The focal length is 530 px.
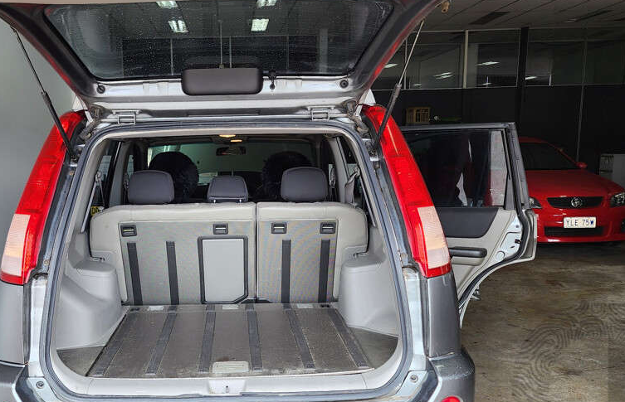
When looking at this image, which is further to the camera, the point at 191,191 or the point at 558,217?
the point at 558,217

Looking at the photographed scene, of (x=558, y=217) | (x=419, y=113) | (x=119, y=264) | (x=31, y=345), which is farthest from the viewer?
(x=419, y=113)

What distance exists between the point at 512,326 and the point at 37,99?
5.29 meters

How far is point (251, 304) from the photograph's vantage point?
2.79m

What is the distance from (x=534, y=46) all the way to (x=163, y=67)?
1246cm

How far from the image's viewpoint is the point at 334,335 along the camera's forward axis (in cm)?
235

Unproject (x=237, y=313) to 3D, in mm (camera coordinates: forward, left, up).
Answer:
(2645, 381, -572)

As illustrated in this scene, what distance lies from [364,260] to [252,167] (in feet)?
5.53

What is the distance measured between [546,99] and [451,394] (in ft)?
42.0

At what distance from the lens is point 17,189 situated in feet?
16.3

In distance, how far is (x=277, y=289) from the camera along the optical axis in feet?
9.32

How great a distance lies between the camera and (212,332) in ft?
7.73

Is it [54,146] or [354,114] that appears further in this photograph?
[354,114]

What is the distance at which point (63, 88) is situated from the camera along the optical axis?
670cm

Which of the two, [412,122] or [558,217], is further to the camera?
[412,122]

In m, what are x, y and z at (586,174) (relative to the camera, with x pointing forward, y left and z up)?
(7.45, -3.42, 0.32)

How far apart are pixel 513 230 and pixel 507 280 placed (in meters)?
2.95

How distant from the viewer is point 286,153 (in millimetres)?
3849

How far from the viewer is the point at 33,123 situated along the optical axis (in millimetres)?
5480

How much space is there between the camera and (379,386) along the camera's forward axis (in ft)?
5.76

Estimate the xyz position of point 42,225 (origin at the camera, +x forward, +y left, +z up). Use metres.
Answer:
(1.70, 0.92, -0.08)

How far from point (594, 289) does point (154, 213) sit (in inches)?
184

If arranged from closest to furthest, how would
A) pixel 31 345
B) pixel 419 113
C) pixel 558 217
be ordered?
pixel 31 345
pixel 558 217
pixel 419 113
